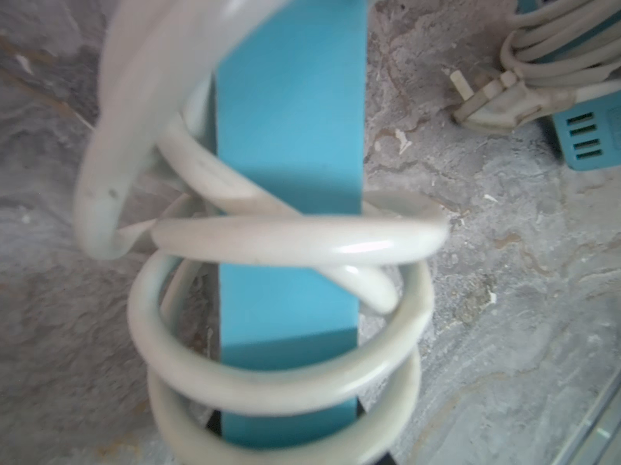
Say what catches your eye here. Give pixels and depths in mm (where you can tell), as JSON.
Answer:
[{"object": "pale plug", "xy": [486, 101], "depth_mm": 157}, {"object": "long blue plastic power strip", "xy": [289, 121], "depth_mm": 57}, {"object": "thick white cord", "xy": [301, 237]}, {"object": "grey stone-look table", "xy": [506, 262], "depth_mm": 199}]

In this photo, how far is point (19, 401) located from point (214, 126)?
118mm

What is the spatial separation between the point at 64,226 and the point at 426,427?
0.696 ft

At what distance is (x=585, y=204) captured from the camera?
24.5 cm

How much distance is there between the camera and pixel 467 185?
0.184 meters

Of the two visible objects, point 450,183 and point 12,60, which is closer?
point 12,60

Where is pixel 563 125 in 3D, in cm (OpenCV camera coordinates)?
(16.5, -6.6, 18.8)

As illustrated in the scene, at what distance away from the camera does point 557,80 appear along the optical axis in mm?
161

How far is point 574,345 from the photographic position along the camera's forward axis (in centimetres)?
23.3

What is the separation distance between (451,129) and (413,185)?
0.048 metres

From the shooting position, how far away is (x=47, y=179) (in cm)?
8.9

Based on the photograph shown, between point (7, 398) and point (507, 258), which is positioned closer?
point (7, 398)

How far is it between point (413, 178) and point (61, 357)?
0.187 metres

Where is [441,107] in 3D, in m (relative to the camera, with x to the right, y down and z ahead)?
(0.082, -0.074, 0.176)

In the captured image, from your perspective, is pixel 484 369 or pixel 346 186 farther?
pixel 484 369

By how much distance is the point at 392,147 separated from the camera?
0.158 meters

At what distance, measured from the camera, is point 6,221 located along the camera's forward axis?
0.084 metres

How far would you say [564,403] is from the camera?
0.225m
